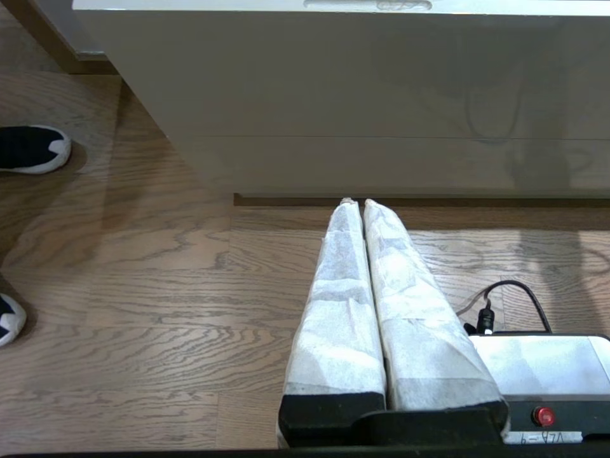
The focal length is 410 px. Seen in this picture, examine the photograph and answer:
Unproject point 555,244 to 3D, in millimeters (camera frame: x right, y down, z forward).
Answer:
(588, 37, 937)

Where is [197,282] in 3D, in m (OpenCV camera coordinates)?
(-0.241, 0.122, 0.944)

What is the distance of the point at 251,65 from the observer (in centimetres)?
48.2

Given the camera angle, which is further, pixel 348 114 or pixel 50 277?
pixel 50 277

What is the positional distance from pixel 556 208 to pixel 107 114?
1137 mm

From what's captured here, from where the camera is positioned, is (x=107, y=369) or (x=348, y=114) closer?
(x=348, y=114)

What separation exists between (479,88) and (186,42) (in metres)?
0.35

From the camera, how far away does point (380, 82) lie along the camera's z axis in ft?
1.66

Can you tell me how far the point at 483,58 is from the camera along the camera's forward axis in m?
0.46

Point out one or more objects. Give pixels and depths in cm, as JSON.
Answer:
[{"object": "wooden floor", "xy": [141, 305], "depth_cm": 93.4}]

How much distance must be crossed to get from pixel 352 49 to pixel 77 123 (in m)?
0.88

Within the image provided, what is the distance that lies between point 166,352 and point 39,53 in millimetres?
869

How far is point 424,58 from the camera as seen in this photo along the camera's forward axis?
458 mm

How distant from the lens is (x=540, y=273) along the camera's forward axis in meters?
0.92

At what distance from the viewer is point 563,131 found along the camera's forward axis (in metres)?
0.61

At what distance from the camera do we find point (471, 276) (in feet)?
3.04

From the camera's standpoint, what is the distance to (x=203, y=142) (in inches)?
26.57
